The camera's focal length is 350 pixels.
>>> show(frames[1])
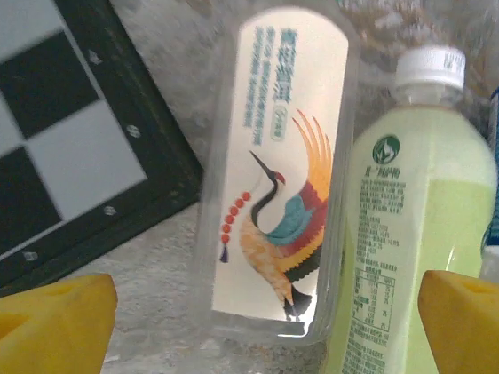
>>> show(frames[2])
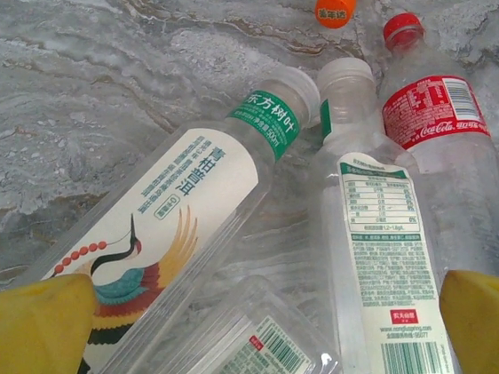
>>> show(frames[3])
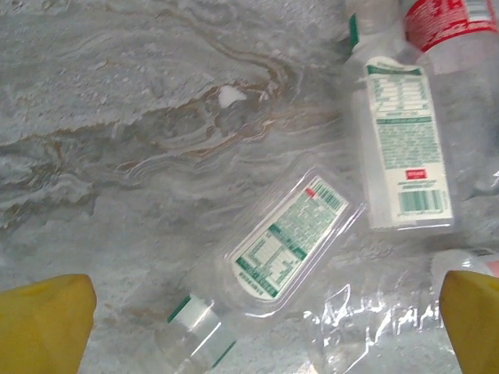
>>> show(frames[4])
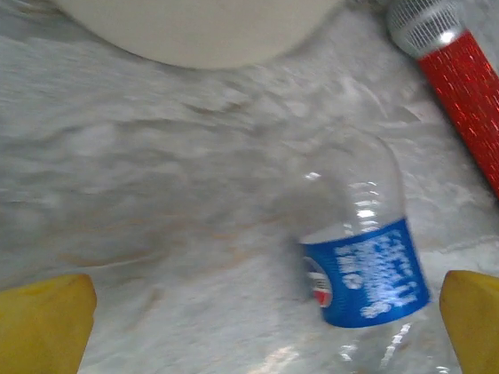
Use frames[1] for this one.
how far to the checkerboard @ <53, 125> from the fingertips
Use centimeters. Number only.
12.4
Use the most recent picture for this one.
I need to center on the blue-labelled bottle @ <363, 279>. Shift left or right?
right
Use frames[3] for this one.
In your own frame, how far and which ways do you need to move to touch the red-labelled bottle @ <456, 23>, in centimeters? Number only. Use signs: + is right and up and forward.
[14.1, 5.4, 20.6]
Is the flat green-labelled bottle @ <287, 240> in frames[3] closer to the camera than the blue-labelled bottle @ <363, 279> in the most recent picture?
no
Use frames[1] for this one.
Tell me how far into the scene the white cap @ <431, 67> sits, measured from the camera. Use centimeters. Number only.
15.0
